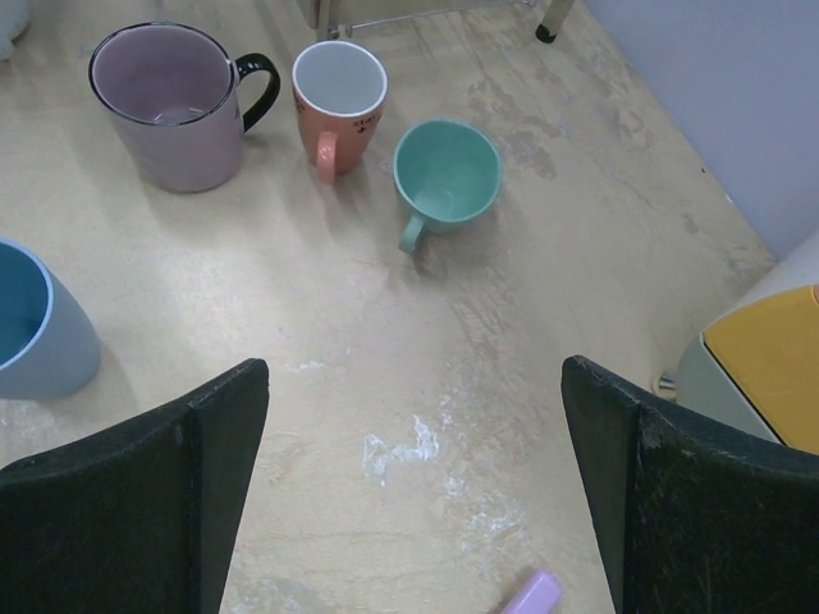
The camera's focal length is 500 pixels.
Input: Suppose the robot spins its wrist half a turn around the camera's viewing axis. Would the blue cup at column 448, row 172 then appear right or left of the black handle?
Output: Left.
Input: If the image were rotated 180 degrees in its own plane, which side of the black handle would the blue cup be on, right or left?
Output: Left.
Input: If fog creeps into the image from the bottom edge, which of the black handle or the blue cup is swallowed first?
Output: The blue cup.
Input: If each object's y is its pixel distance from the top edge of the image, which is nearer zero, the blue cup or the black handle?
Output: The black handle.
